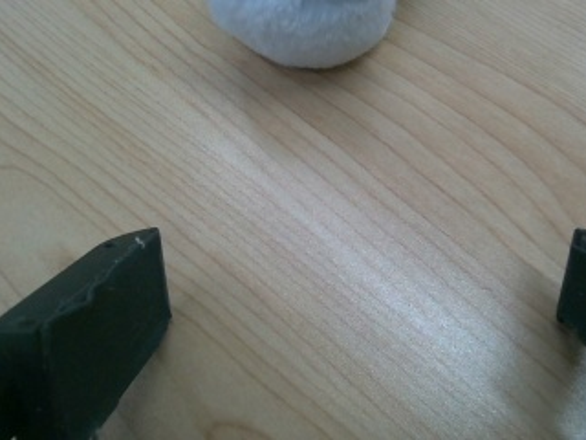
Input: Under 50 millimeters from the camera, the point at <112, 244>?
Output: No
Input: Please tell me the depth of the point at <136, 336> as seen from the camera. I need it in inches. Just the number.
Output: 3.0
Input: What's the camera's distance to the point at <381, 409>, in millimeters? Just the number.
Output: 87
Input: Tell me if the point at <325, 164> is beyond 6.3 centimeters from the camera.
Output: Yes
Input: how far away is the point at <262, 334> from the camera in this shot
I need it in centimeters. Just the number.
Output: 9.7
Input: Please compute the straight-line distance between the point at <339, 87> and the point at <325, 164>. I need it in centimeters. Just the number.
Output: 3.1
